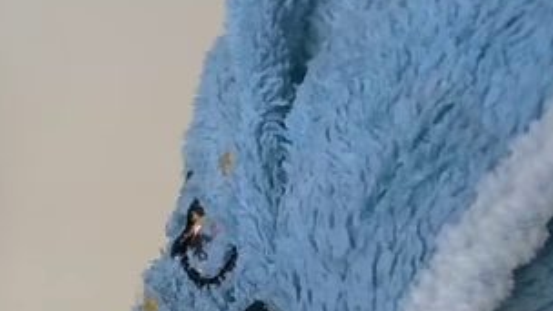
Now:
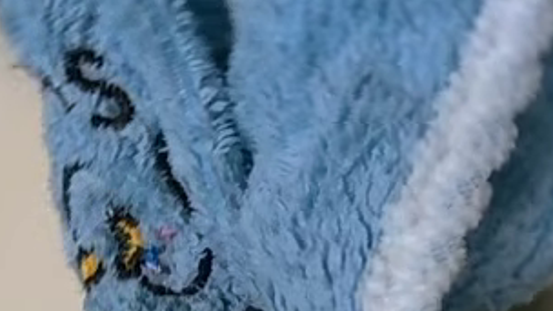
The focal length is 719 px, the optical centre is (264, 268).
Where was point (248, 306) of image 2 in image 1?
moved
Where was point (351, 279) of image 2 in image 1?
moved
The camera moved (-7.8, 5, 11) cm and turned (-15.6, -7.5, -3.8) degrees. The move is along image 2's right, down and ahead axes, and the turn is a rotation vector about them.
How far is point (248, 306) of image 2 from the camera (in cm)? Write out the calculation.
Match in image 1: it moved, so can't triangulate
Depth: about 10.9 cm
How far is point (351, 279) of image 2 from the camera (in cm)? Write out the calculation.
Match in image 1: it moved, so can't triangulate
Depth: about 8.9 cm
